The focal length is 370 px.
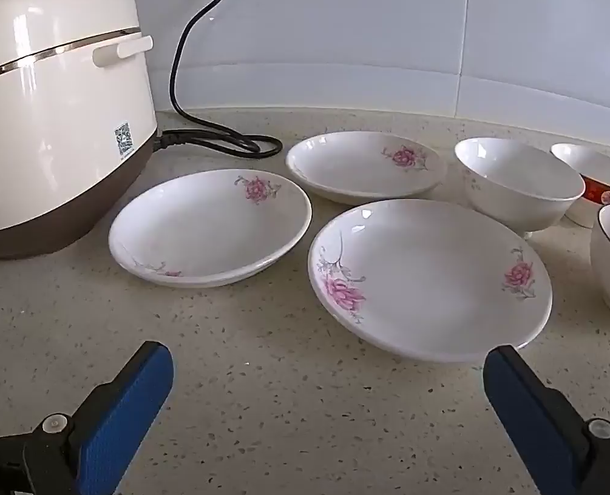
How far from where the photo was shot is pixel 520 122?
1.370 ft

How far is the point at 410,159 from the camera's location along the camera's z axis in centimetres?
38.5

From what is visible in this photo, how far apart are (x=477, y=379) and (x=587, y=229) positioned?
0.738 feet

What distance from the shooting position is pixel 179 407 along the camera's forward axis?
170mm

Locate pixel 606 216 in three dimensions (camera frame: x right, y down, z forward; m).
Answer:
(0.228, -0.021, 0.217)

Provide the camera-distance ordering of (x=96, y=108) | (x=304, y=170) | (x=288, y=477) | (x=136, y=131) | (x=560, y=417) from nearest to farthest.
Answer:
(x=560, y=417) → (x=288, y=477) → (x=96, y=108) → (x=136, y=131) → (x=304, y=170)

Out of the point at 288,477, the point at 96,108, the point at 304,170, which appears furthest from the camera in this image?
the point at 304,170

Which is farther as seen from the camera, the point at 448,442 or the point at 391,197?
the point at 391,197

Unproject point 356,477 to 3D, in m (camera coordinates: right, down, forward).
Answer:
(0.021, 0.100, 0.141)

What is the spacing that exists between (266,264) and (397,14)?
1.123 feet

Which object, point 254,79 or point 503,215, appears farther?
point 254,79

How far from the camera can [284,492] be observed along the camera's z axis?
136mm

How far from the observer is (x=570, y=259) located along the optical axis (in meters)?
0.251

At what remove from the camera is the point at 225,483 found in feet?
0.456

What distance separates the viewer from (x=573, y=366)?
0.173m

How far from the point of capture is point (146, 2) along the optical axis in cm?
39.0

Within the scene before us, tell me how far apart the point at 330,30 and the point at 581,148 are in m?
0.322

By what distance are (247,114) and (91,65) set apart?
0.818 feet

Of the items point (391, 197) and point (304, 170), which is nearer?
point (391, 197)

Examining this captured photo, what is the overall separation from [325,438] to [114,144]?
259 mm

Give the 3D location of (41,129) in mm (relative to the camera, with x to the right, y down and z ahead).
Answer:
(-190, -81, 211)

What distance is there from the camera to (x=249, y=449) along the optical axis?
15.3 centimetres

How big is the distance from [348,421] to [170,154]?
1.205 feet
